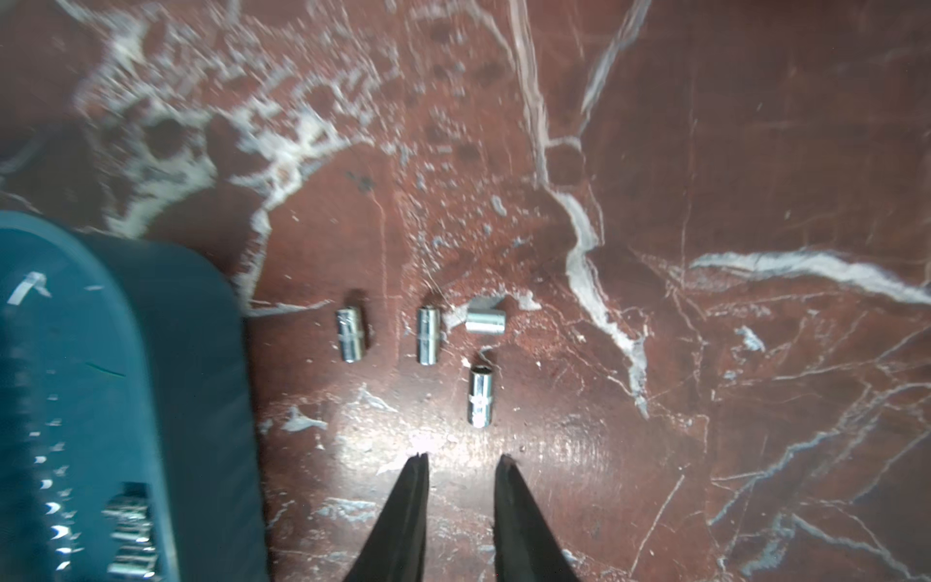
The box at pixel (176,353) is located 115 mm from the end effector's fingertips.
